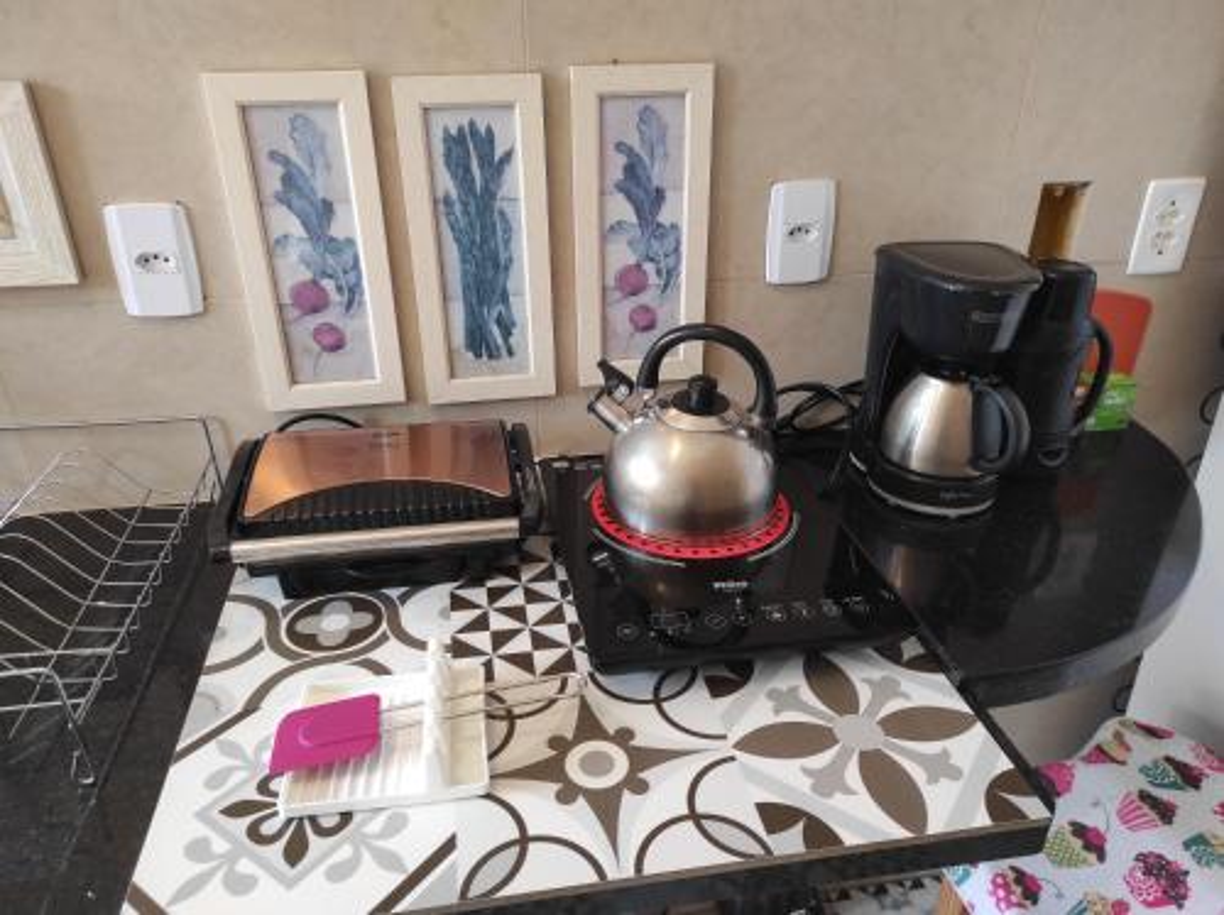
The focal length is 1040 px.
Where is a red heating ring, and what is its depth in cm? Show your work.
Position in the image: (694, 541)
Edges: (600, 529), (782, 537)
Span in pixels = √((782 − 600)² + (537 − 529)²) = 182 px
True span ≈ 17.7 cm
Distance from the camera = focal length × true span / span in pixels = 1040 × 17.7 / 182 = 101.1 cm
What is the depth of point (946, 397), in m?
1.091
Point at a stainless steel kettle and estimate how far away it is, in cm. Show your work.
Position in the image: (689, 444)
Edges: (676, 329), (698, 534)
Span in pixels = √((698 − 676)² + (534 − 329)²) = 206 px
True span ≈ 19.9 cm
Distance from the camera = focal length × true span / span in pixels = 1040 × 19.9 / 206 = 100.5 cm
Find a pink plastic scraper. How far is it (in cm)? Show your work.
Position in the image: (326, 732)
Edges: (268, 764), (380, 708)
Span in pixels = √((380 − 268)² + (764 − 708)²) = 125 px
True span ≈ 10.2 cm
Distance from the camera = focal length × true span / span in pixels = 1040 × 10.2 / 125 = 84.9 cm
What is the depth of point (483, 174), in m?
1.113
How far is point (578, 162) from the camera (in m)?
1.124
